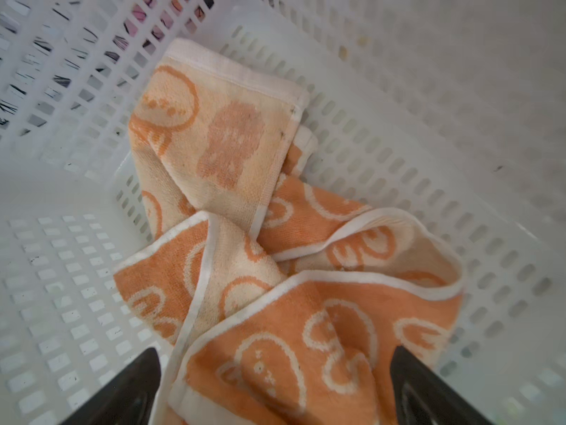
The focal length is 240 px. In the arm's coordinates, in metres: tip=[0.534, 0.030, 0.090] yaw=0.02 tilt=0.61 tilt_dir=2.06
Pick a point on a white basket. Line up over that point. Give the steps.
White basket: at (463, 112)
Going straight down, the gripper lands at: (295, 324)
Error right in the picture ~ 0.085 m
Error up in the picture ~ 0.102 m
Picture right, in the arm's axes = (cos(yaw), sin(yaw)) = (cos(0.02), sin(0.02)) = (1.000, 0.020)
Picture up, in the arm's axes = (-sin(yaw), cos(yaw)) = (-0.020, 1.000)
Move = error right * picture right + error up * picture up = 0.085 * (1.000, 0.020) + 0.102 * (-0.020, 1.000) = (0.083, 0.104) m
Target = tip + move = (0.534, 0.030) + (0.083, 0.104) = (0.617, 0.134) m
Length of the move = sqrt(0.083**2 + 0.104**2) = 0.133 m
Already lined up (within 0.02 m)? 0.133 >= 0.02, so no
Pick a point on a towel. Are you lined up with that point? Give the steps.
Towel: at (282, 281)
Going straight down, the gripper lands at: (295, 324)
Error right in the picture ~ -0.008 m
Error up in the picture ~ 0.021 m
Picture right, in the arm's axes = (cos(yaw), sin(yaw)) = (cos(0.02), sin(0.02)) = (1.000, 0.020)
Picture up, in the arm's axes = (-sin(yaw), cos(yaw)) = (-0.020, 1.000)
Move = error right * picture right + error up * picture up = -0.008 * (1.000, 0.020) + 0.021 * (-0.020, 1.000) = (-0.008, 0.021) m
Target = tip + move = (0.534, 0.030) + (-0.008, 0.021) = (0.526, 0.051) m
Length of the move = sqrt((-0.008)**2 + 0.021**2) = 0.022 m
Lined up (within 0.02 m)? 0.022 >= 0.02, so no
